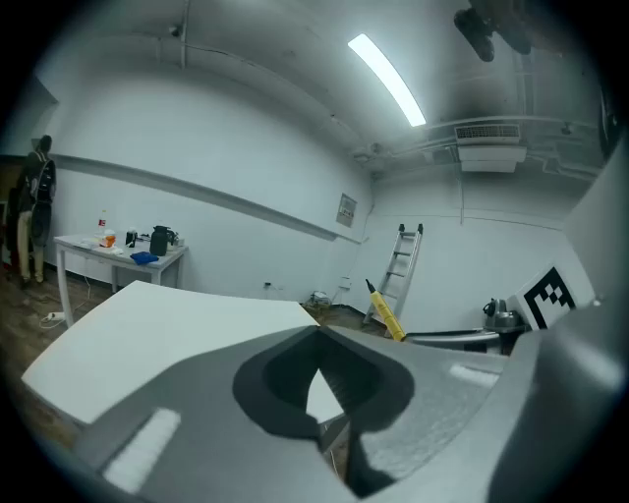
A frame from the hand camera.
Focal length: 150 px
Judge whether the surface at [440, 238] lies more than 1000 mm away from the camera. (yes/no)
Yes.
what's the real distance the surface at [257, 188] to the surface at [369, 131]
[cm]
191.5
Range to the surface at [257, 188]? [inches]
71.3
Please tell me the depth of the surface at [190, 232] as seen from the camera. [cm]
148.9
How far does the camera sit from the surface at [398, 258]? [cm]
239.7
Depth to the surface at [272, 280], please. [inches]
86.9
